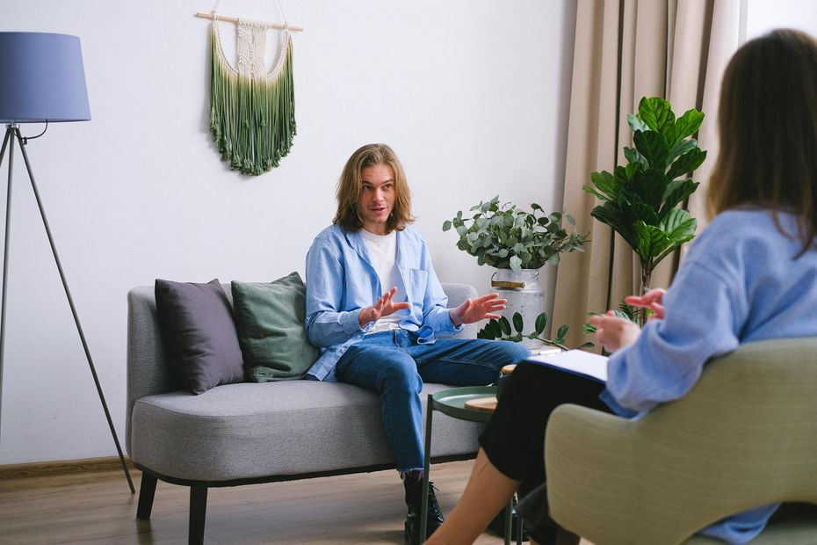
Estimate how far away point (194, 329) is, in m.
2.523
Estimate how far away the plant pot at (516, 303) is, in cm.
375.6
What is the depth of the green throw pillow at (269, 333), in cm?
269.3
